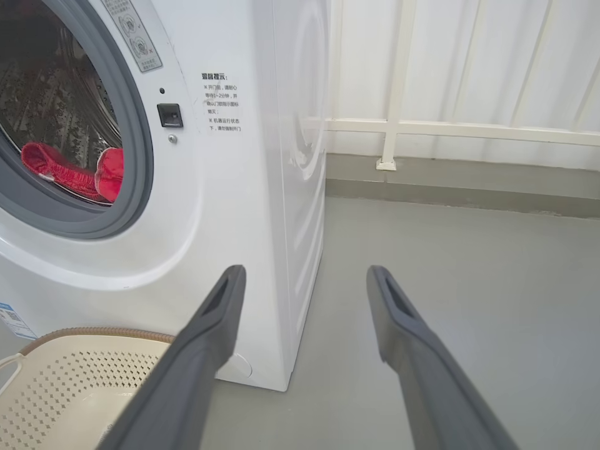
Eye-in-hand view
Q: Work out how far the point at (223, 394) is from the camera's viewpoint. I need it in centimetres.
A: roughly 48.7 cm
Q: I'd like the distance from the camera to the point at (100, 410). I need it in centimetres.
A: roughly 47.0 cm
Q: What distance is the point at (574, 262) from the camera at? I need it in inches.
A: roughly 28.2 in
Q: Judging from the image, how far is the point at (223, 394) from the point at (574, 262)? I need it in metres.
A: roughly 0.828 m
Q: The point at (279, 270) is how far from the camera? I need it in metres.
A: roughly 0.351 m
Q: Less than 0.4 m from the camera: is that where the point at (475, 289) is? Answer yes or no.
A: no
